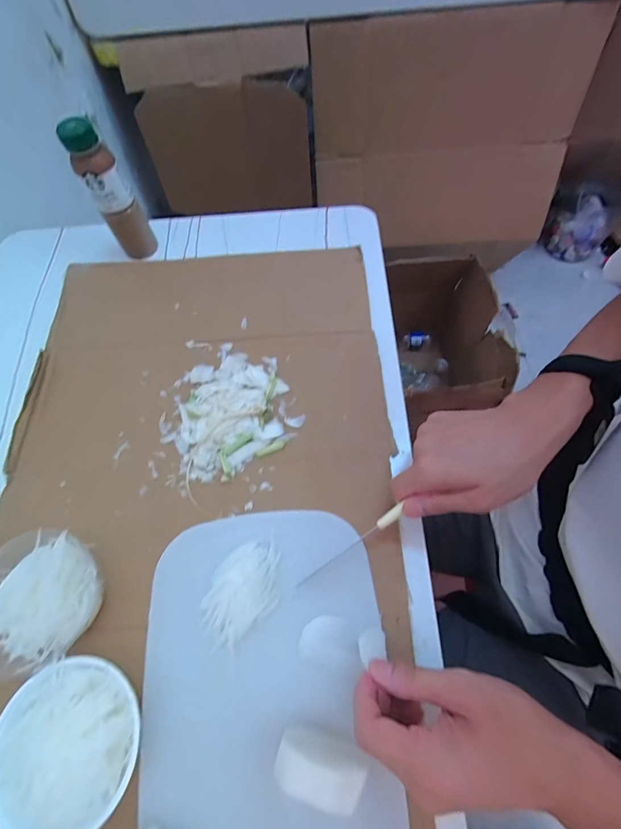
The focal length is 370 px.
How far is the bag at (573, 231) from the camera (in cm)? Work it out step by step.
Edges: (579, 192), (578, 262)
Real size ~ 24.7 cm
Size in pixels = sqrt((579 - 578)**2 + (262 - 192)**2) = 70 px
Depth = focal length * real size / size in pixels = 370 * 24.7 / 70 = 130.6 cm
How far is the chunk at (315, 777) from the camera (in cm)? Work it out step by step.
Edges: (276, 753), (363, 789)
Real size ~ 7.1 cm
Size in pixels = sqrt((363 - 276)**2 + (789 - 753)**2) = 94 px
Depth = focal length * real size / size in pixels = 370 * 7.1 / 94 = 27.9 cm
